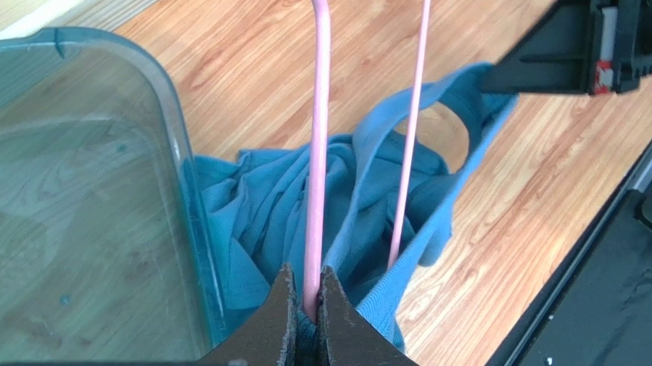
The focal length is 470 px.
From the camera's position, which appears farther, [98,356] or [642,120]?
[642,120]

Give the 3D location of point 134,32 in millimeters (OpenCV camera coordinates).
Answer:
(-179, -139, 442)

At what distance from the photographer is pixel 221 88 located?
0.437m

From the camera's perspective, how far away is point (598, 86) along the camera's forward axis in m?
0.290

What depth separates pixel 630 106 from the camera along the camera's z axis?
49.6 cm

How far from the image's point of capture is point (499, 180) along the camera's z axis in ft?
1.474

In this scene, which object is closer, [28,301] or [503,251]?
[28,301]

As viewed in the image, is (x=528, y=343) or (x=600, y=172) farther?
(x=600, y=172)

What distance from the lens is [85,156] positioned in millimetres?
400

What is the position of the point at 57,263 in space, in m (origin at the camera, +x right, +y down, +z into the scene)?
(-0.219, 0.065, 0.371)

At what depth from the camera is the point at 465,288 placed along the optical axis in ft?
1.356

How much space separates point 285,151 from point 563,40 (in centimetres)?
22.7

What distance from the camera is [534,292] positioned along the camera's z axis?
0.421 m

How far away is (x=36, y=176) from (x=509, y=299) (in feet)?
1.388

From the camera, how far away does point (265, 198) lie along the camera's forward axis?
38.0cm

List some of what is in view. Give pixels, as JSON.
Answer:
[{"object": "hanger", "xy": [318, 117]}]

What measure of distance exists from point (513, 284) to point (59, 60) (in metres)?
0.416

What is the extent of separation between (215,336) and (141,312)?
0.101 metres
